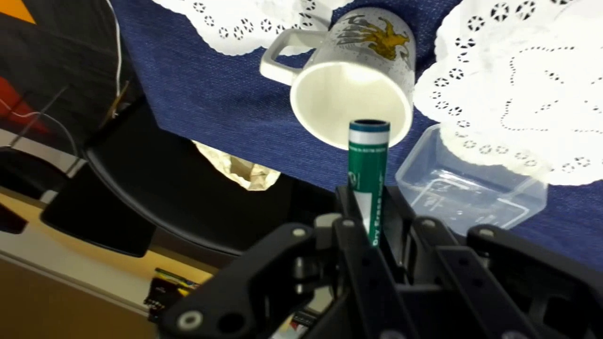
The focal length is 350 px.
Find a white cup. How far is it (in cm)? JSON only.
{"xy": [355, 82], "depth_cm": 32.4}
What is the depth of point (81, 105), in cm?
204.3
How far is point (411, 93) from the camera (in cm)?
25.2
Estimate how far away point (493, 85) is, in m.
0.30
